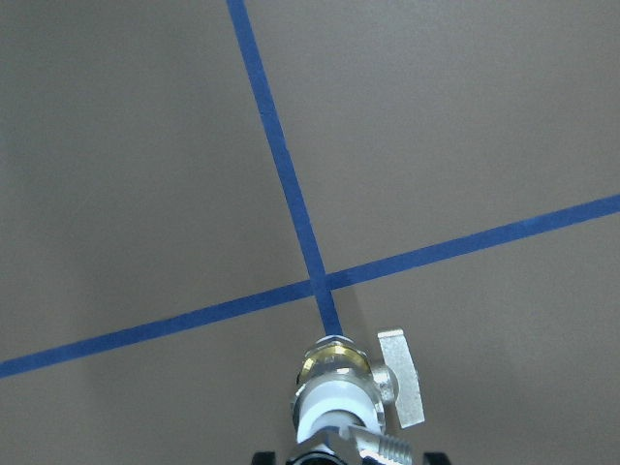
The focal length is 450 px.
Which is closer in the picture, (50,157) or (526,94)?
(526,94)

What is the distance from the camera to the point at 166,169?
274 millimetres

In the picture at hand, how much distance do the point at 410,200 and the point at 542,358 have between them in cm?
12.2

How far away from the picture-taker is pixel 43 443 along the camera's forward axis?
0.941ft

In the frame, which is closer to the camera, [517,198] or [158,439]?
[517,198]

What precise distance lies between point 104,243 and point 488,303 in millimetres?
237

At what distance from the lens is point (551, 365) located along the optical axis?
0.263 m

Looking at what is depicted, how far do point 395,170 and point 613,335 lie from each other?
0.159 metres

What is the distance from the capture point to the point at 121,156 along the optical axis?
27.6 centimetres

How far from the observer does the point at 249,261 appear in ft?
0.895

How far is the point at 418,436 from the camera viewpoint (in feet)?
0.884

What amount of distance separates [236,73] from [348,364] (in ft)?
0.590

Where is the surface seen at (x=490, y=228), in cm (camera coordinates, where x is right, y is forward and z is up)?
(10.6, 26.2, 0.2)

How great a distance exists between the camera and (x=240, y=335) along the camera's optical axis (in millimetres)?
275

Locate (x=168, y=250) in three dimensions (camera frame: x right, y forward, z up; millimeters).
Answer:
(-88, 276, -12)

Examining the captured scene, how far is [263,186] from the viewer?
0.271 m

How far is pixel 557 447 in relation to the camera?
26.4 centimetres

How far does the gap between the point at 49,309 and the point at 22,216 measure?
0.061m

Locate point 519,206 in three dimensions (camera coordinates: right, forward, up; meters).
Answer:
(0.122, 0.261, 0.014)
